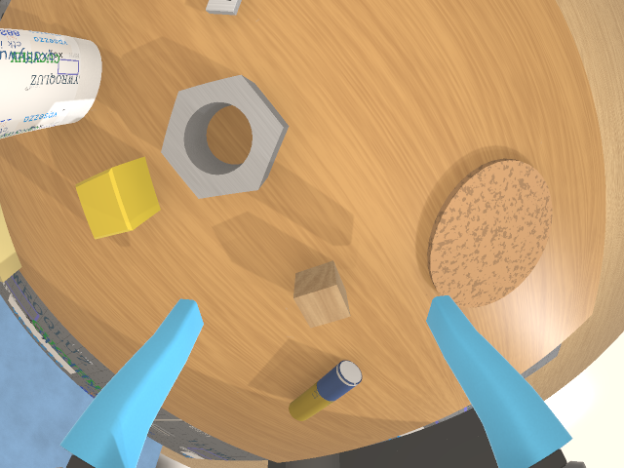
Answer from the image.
[INFO] direct distance the battery at pixel (x=326, y=390)–the cube at pixel (x=321, y=294): 0.082 metres
[INFO] direct distance the nut at pixel (x=195, y=146)–the block at pixel (x=118, y=198): 0.036 metres
[INFO] direct distance the coaster at pixel (x=489, y=233)–the spot at pixel (x=345, y=91): 0.096 metres
[INFO] direct distance the spot at pixel (x=79, y=234)–the spot at pixel (x=300, y=320): 0.145 metres
[INFO] direct distance the spot at pixel (x=340, y=341)–the spot at pixel (x=313, y=12): 0.164 metres
[INFO] direct distance the spot at pixel (x=23, y=181)–the spot at pixel (x=505, y=258): 0.313 metres
[INFO] the nut at pixel (x=195, y=146) depth from viewpoint: 0.085 metres
[INFO] depth at the cube at pixel (x=321, y=294): 0.103 metres
